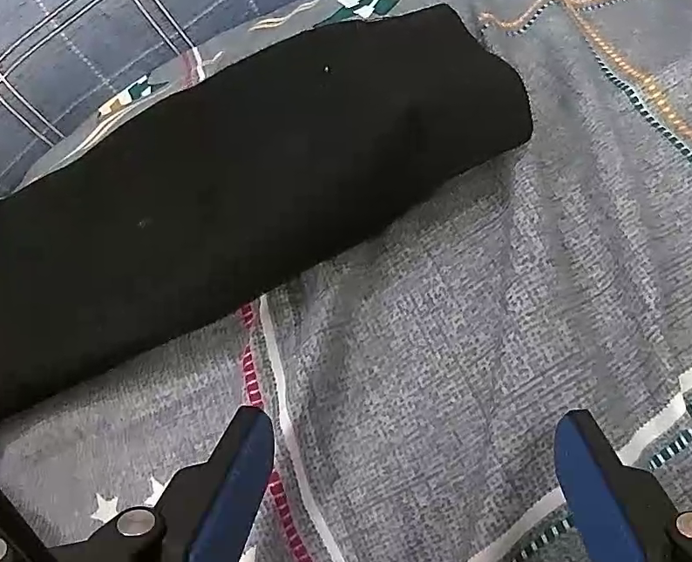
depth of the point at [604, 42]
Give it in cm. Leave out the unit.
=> 22.8
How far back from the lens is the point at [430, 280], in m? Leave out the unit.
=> 0.197
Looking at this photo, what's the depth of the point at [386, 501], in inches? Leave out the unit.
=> 6.4
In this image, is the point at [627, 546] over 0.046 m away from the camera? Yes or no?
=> yes
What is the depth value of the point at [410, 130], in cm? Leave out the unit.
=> 20.1
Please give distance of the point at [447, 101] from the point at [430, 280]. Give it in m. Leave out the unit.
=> 0.072
